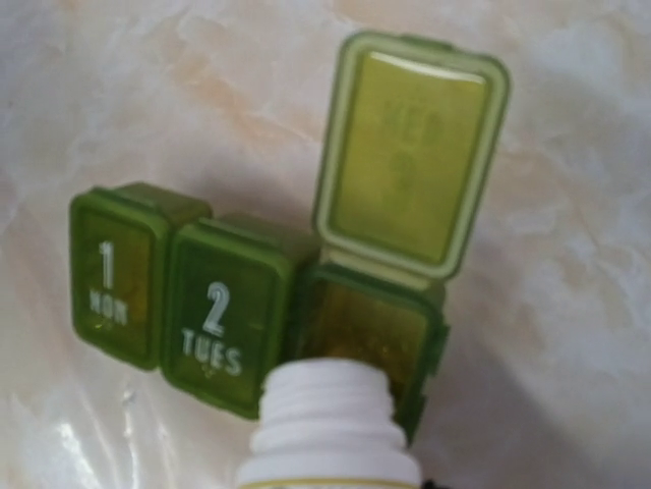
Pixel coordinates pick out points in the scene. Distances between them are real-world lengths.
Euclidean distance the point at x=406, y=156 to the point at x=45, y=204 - 129 mm.
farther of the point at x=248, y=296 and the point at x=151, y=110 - The point at x=151, y=110.
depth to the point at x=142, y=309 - 114 mm.
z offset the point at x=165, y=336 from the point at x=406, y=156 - 26 mm.
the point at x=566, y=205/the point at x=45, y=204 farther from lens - The point at x=45, y=204.
